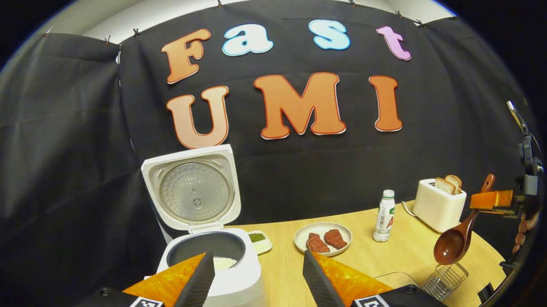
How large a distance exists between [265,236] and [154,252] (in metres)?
0.687

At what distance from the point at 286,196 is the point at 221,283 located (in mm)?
614

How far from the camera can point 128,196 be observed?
0.725 m

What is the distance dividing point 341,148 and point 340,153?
0.026 m

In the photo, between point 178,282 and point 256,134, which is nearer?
point 178,282

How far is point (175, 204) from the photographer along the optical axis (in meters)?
0.450

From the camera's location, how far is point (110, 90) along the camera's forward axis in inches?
27.25

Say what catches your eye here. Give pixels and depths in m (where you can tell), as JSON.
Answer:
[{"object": "small white bottle", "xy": [384, 216], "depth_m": 0.506}, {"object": "white rice cooker", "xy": [224, 296], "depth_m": 0.212}, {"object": "small dish", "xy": [259, 245]}, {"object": "wooden spoon", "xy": [455, 243]}, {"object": "wire chopstick holder", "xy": [445, 280]}]

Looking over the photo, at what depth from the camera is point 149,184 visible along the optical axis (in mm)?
408

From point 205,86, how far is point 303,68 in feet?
1.431

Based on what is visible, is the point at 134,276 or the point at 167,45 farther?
the point at 167,45

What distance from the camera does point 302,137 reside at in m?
0.784

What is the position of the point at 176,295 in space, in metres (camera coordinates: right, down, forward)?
(-0.049, 0.082, 0.064)

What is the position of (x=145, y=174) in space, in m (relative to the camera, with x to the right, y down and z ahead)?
(-0.317, 0.049, 0.397)

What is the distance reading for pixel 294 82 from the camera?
2.452ft

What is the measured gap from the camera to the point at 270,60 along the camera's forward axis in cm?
74.3

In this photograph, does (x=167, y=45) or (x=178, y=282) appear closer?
(x=178, y=282)

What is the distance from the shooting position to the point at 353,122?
741 mm
